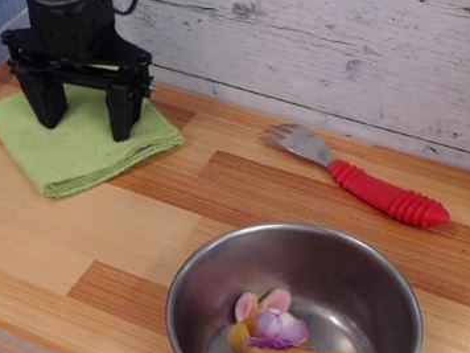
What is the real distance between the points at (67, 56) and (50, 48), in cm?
1.2
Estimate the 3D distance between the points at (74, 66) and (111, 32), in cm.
3.3
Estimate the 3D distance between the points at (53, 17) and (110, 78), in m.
0.053
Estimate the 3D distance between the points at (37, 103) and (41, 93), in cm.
0.8
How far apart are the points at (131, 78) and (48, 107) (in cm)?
7.4
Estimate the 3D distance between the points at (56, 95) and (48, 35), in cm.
6.6
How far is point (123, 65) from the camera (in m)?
0.496
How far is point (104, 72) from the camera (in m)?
0.520
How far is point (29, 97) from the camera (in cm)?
53.6
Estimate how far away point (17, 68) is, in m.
0.523
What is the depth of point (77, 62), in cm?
50.2
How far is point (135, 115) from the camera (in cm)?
54.6
